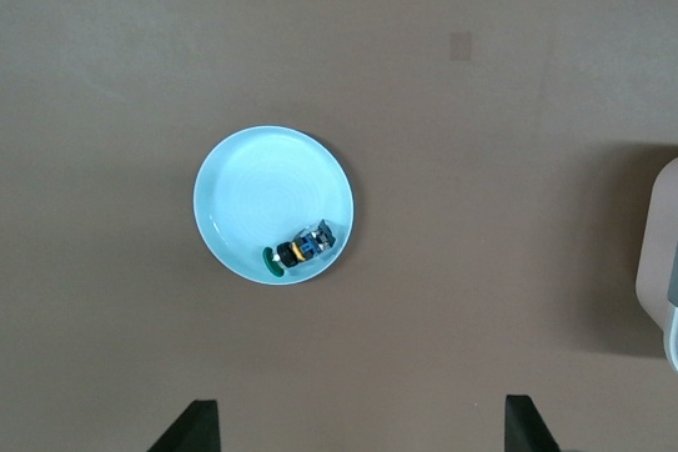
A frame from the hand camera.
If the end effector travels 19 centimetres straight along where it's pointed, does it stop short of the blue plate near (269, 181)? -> yep
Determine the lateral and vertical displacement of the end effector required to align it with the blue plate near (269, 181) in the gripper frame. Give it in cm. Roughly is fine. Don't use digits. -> fourteen centimetres to the left and eight centimetres up
